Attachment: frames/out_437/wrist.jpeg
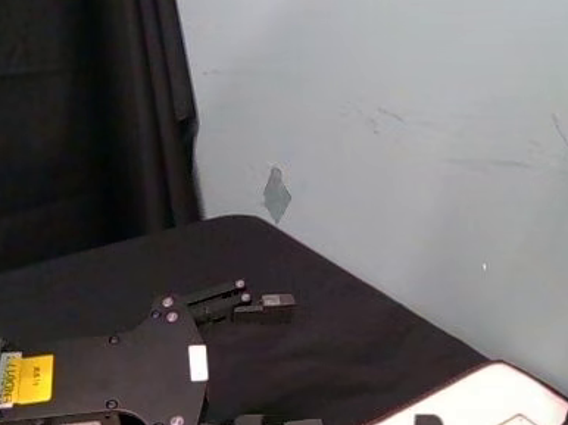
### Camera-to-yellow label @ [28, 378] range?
approx. 27 cm

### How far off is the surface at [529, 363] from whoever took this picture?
approx. 45 cm

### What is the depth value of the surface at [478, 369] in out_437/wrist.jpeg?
approx. 45 cm

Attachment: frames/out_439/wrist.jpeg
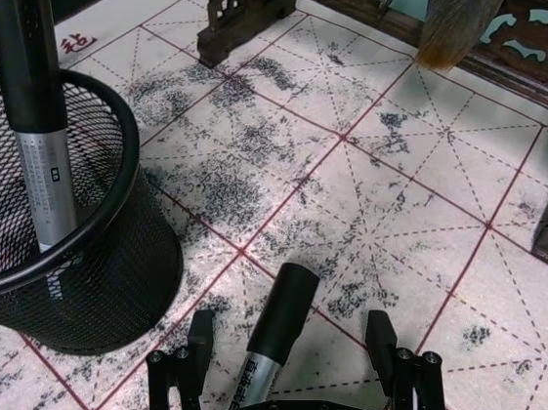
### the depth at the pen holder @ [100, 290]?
approx. 14 cm

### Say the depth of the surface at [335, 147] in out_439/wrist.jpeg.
approx. 24 cm

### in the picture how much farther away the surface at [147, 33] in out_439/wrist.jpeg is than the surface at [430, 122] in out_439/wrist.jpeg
approx. 5 cm

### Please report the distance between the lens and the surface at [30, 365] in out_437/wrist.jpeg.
approx. 28 cm

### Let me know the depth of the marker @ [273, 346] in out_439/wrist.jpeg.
approx. 17 cm

